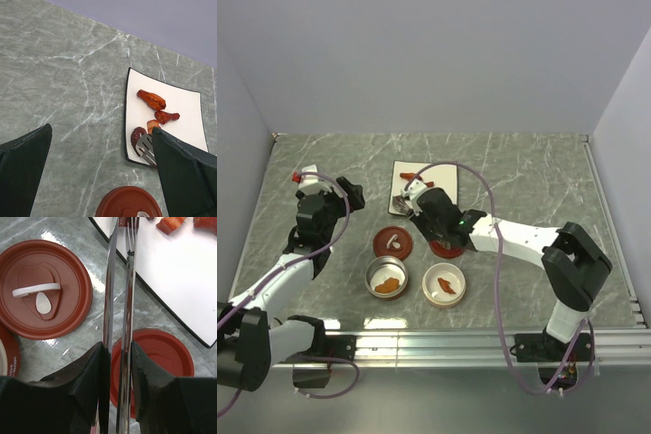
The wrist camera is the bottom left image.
What's the depth of the white handle located at (40, 289) in this frame, in cm?

Maybe 17.8 cm.

Find the real distance, not the image one, between the white handle located at (40, 289) and the surface at (43, 273). Measure in cm.

They're about 3.8 cm apart.

How much depth separates the surface at (69, 374) from the surface at (43, 273), in cm?

12.3 cm behind.

Depth of the surface at (167, 365) from the viewer, in cm?

About 22.2 cm.

